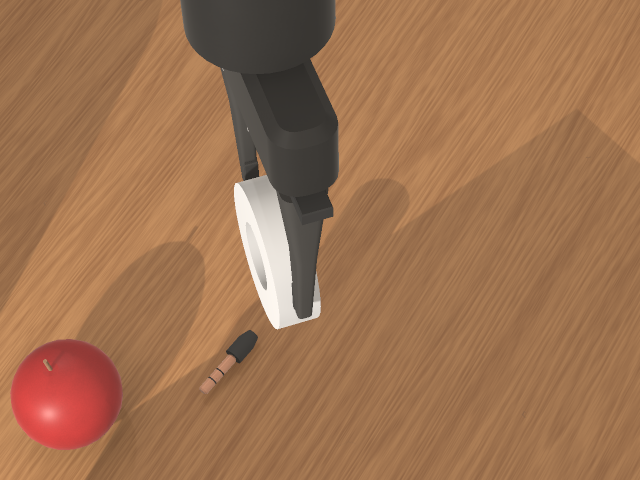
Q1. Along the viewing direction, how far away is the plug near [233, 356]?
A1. Around 92.2 cm.

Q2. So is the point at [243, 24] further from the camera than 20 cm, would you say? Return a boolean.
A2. true

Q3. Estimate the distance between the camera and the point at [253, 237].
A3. It's roughly 67.0 cm from the lens.

